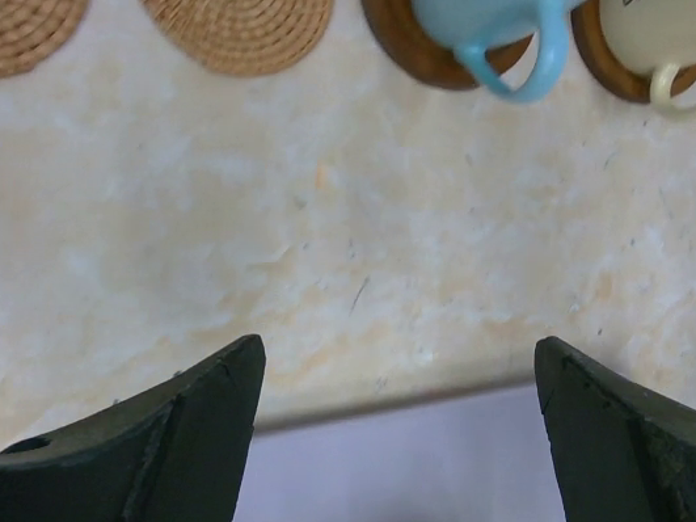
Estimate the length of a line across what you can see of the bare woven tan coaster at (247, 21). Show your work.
Actual span ≈ 8.7 cm
Edge pixels: (155, 22), (328, 22)
Span in the image = 328 − 155 = 173 px
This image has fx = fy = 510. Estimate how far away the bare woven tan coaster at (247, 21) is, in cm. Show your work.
Depth = focal length × actual span ÷ span in the image = 510 × 8.7 ÷ 173 = 25.6 cm
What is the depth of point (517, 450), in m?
0.327
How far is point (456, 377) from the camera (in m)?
0.314
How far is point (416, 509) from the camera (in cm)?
30.8
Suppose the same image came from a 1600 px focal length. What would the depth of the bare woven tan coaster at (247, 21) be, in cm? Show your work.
Depth = focal length × actual span ÷ span in the image = 1600 × 8.7 ÷ 173 = 80.5 cm
